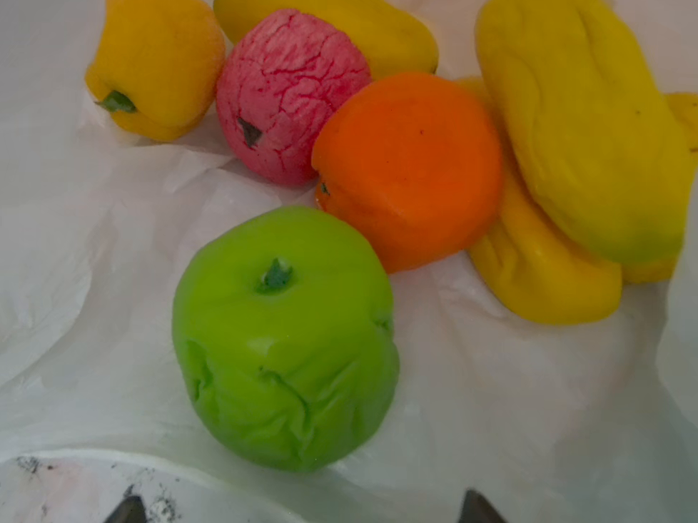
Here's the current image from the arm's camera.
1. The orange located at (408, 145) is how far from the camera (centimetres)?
17cm
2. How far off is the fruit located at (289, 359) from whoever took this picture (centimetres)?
13cm
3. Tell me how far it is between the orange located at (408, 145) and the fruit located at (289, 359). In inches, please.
3in
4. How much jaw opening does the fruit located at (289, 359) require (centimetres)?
7cm
